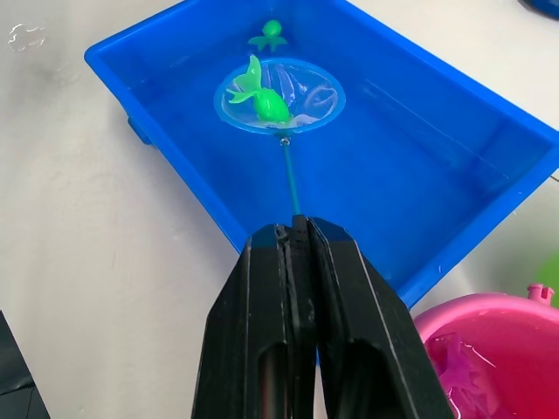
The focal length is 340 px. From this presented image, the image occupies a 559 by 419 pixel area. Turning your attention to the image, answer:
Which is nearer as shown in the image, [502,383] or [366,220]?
[502,383]

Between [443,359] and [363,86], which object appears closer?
[443,359]

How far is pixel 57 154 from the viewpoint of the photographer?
31.0cm

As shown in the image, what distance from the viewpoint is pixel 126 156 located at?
299 mm

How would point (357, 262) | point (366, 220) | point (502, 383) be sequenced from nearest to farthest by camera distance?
point (357, 262)
point (502, 383)
point (366, 220)

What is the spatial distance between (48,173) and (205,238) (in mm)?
167

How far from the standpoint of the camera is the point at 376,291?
0.06 meters

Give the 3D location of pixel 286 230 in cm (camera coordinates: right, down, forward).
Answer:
(0.2, 0.5, 8.2)

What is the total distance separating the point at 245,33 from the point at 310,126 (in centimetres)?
16.4

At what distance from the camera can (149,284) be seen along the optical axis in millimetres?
245

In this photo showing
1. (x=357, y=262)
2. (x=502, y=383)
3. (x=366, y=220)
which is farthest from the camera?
(x=366, y=220)

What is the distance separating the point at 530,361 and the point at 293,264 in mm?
164

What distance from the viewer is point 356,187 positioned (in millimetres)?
258

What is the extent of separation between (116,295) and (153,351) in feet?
0.16

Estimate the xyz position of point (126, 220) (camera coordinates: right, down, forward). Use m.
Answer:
(-0.122, 0.011, 0.271)

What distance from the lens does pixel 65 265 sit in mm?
258

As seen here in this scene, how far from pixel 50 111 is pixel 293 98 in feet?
0.86

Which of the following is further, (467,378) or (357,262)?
(467,378)

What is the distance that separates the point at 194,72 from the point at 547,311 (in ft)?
1.03

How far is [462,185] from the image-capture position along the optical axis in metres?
0.26

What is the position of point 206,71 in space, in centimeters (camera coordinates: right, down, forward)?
(-6.9, -12.9, 32.2)

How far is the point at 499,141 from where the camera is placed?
0.22 m

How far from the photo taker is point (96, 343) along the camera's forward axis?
0.754 ft
